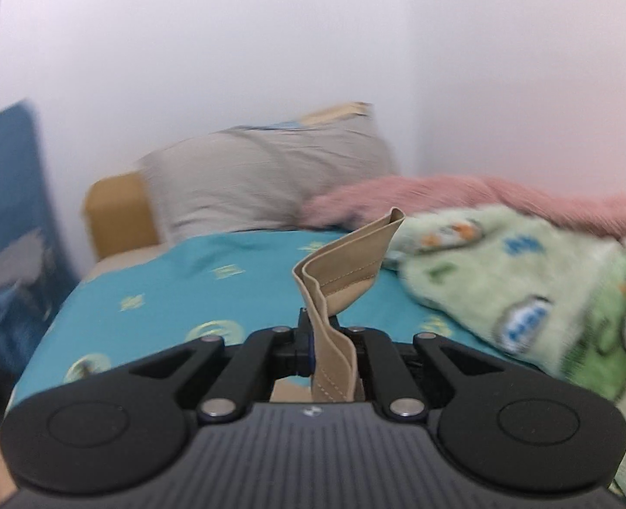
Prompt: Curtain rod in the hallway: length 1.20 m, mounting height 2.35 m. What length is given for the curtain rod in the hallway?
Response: The curtain rod's length is given as 1.20 m.

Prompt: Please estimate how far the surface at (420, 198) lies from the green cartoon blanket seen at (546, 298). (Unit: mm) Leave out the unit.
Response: 292

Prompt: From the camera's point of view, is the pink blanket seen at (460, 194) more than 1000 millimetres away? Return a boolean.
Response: False

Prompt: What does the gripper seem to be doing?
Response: It seems to be holding a folded tan strap with stitched edges.

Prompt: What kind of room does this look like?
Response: a bedroom

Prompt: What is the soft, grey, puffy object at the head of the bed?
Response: a pillow

